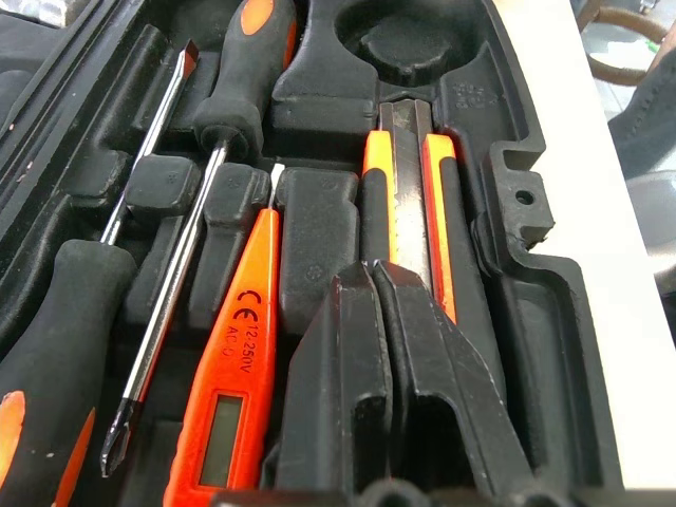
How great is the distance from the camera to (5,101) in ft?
0.417

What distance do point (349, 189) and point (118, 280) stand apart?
0.064 metres

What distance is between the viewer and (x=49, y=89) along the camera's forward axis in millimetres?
129

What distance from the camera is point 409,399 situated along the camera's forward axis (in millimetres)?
58

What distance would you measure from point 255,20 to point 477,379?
0.146 metres

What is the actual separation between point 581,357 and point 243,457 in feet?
0.246

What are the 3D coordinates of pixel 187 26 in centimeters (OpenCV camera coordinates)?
(-6.2, -9.2, 16.8)

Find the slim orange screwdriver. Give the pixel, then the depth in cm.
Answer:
[227,412], 8.5 cm

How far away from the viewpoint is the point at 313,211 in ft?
0.370

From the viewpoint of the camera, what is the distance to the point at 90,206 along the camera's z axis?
0.115 m

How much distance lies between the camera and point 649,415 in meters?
0.103

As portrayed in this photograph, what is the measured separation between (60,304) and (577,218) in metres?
0.150

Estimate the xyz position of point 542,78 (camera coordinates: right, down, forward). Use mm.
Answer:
(84, -72, 171)

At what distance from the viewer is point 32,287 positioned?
0.101m

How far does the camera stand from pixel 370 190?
0.394 feet

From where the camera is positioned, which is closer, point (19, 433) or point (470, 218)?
point (19, 433)

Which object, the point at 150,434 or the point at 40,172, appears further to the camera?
the point at 40,172

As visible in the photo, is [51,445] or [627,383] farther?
[627,383]
